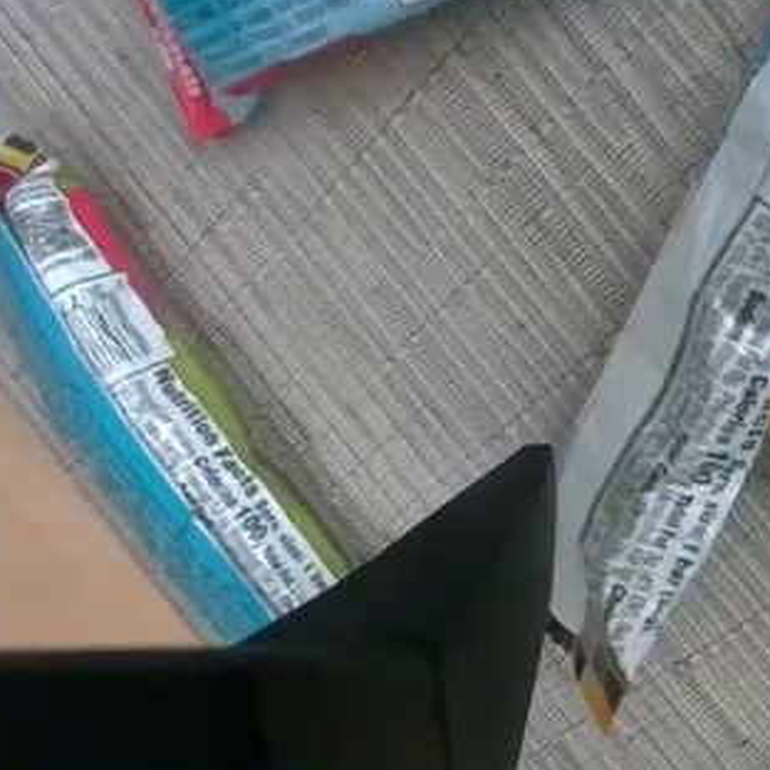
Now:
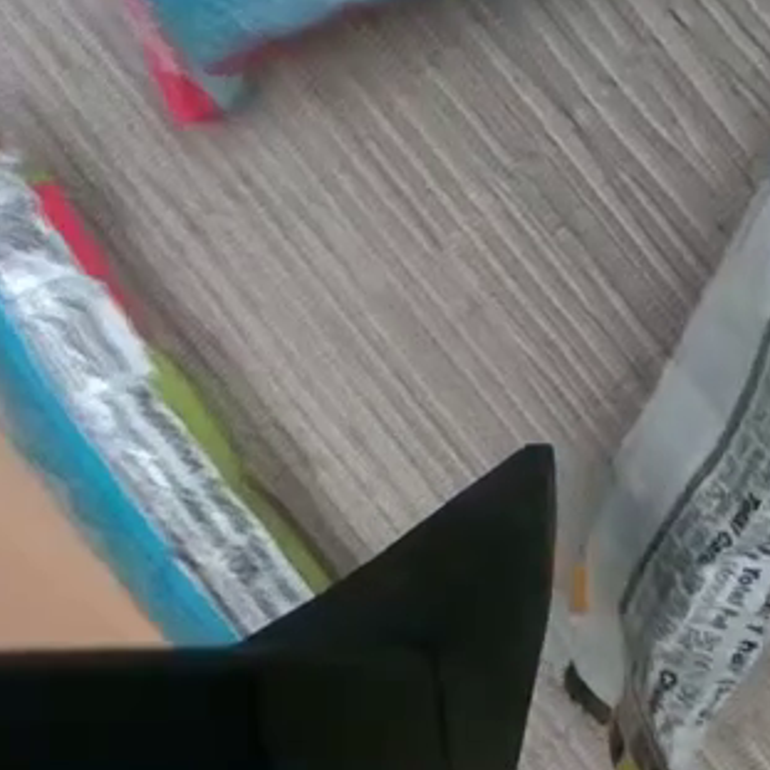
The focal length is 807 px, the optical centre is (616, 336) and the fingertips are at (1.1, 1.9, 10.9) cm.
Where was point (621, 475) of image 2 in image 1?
[581, 431]
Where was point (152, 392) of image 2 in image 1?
[171, 372]
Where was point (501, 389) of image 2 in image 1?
[479, 366]
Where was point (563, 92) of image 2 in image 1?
[531, 111]
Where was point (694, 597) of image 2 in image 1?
[638, 520]
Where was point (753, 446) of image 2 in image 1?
[684, 394]
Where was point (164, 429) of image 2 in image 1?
[182, 405]
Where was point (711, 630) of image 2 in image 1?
[654, 549]
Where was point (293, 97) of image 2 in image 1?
[300, 117]
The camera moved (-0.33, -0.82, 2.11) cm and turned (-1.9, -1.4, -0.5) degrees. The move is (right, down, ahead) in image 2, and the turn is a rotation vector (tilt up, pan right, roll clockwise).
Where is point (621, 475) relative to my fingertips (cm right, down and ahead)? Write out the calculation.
In image 1: (581, 431)
Lens distortion: small
With the camera's turn undone = (581, 431) rotated by (1.9, 1.4, 0.5) degrees = (600, 404)
Disparity in y = 404 − 475 = -71 px
Pixels from centre = 404 − 336 = 68 px
Depth = (focal length × move down − pixels from centre × move ahead) / disparity = (807 × (-0.82) − 68 × 2.11) / (-71) = (-661.74 − 143.48) / (-71) = -805.22 / (-71) = 11.3 cm
Right of the camera = (x − centre x) × depth / focal length = (621 − 616) × 11.3 / 807 = 0.1 cm
Down from the camera = (y − centre y) × depth / focal length = (475 − 336) × 11.3 / 807 = 1.9 cm
Offset = (right, down, depth) − fingertips = (0.1, 1.9, 11.3) − (1.1, 1.9, 10.9) = (-1.0, 0.0, 0.4) cm
Between the fingers? yes
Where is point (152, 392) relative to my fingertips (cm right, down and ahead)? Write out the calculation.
In image 1: (171, 372)
Lens distortion: small
With the camera's turn undone = (171, 372) rotated by (1.9, 1.4, 0.5) degrees = (197, 341)
Disparity in y = 341 − 392 = -51 px
Pixels from centre = 341 − 336 = 5 px
Depth = (focal length × move down − pixels from centre × move ahead) / disparity = (807 × (-0.82) − 5 × 2.11) / (-51) = (-661.74 − 10.55) / (-51) = -672.29 / (-51) = 13.2 cm
Right of the camera = (x − centre x) × depth / focal length = (152 − 616) × 13.2 / 807 = -7.6 cm
Down from the camera = (y − centre y) × depth / focal length = (392 − 336) × 13.2 / 807 = 0.9 cm
Offset = (right, down, depth) − fingertips = (-7.6, 0.9, 13.2) − (1.1, 1.9, 10.9) = (-8.7, -1.0, 2.3) cm
Between the fingers? no
